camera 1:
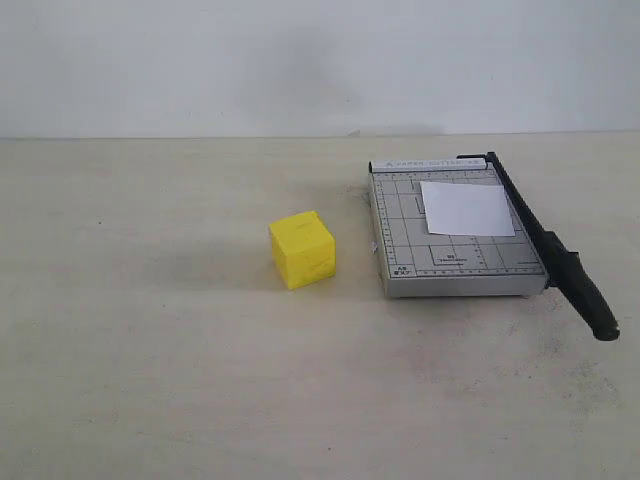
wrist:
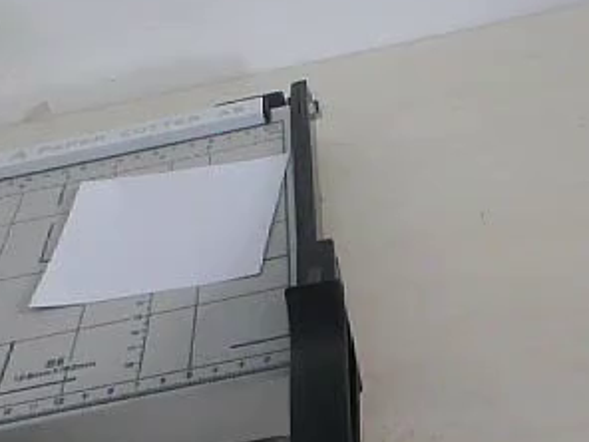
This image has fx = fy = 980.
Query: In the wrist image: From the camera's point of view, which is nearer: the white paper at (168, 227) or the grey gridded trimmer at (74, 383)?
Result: the grey gridded trimmer
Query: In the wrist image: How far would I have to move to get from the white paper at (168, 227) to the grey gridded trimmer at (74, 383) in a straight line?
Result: approximately 0.101 m
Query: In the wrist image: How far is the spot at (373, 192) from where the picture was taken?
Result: approximately 0.508 m
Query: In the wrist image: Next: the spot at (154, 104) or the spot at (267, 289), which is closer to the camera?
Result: the spot at (267, 289)
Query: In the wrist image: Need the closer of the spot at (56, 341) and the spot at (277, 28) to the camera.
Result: the spot at (56, 341)
